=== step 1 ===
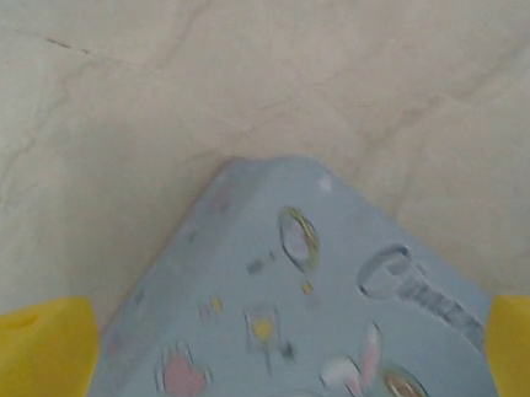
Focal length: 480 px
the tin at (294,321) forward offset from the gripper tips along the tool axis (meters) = 0.049
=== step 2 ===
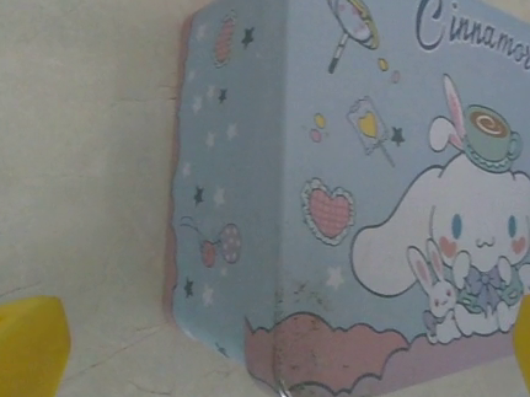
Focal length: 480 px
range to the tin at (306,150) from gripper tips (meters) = 0.045
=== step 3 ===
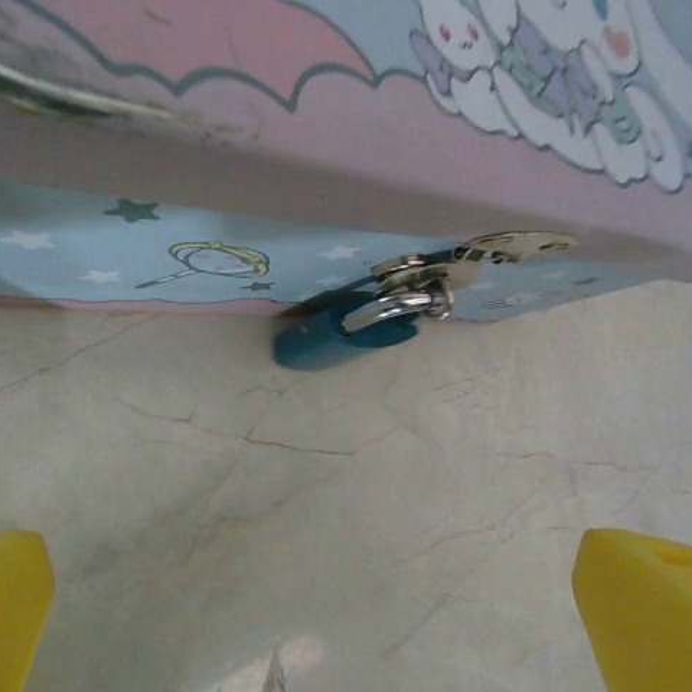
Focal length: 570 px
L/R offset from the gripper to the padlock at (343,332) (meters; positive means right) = +0.007
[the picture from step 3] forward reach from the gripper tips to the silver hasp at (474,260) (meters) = 0.027
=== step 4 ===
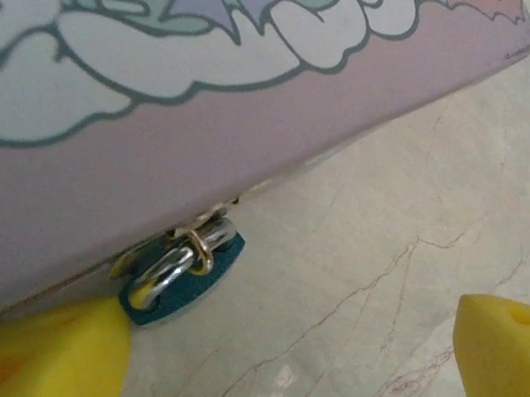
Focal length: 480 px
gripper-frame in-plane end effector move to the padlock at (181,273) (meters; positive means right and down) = [-0.023, -0.002]
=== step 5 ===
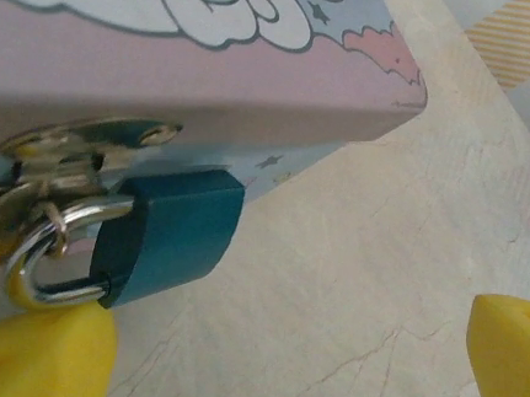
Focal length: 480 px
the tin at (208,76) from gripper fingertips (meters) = 0.053
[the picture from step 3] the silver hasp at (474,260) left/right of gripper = right
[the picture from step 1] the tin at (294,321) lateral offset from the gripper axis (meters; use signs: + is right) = +0.002
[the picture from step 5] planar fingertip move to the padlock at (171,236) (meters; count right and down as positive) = [-0.020, -0.022]
